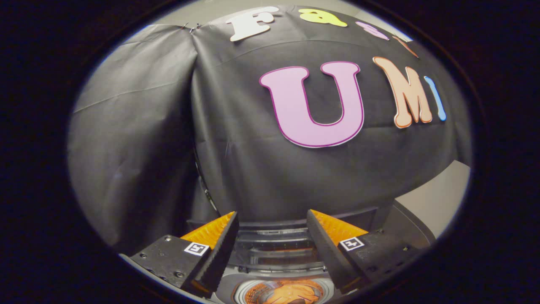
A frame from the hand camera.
(1) Let me know whether the spot at <362, 190> is farther from the camera than 20 cm. Answer yes or no.
Solution: yes
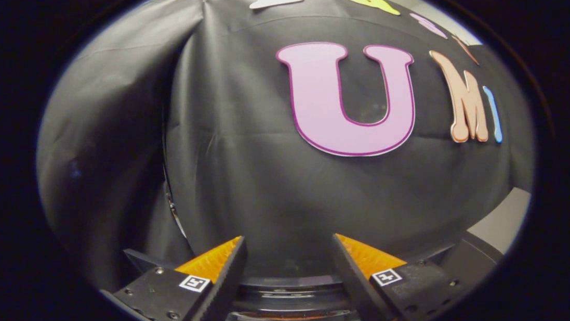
(2) Let me know whether the black cloth wall at <244, 164> is farther from the camera than 57 cm. Answer yes or no.
Solution: no
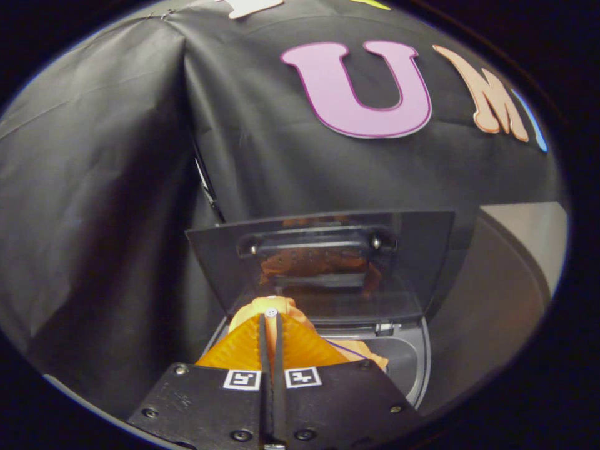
(3) Let me know whether the spot at <354, 305> is farther from the camera than 40 cm. Answer yes or no.
Solution: no
